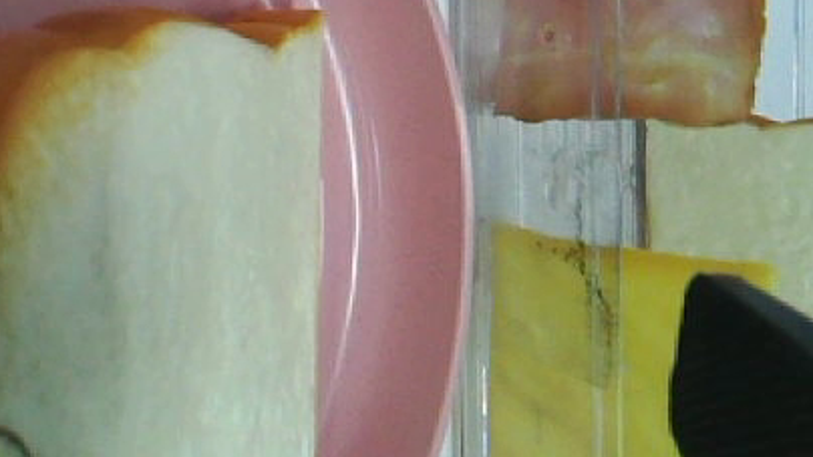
Hit the bacon from its right side, as seen in the image: would it move toward the picture's middle? -> yes
If the bacon were slid straight up to the top edge of the photo, would it still be in the left half? -> no
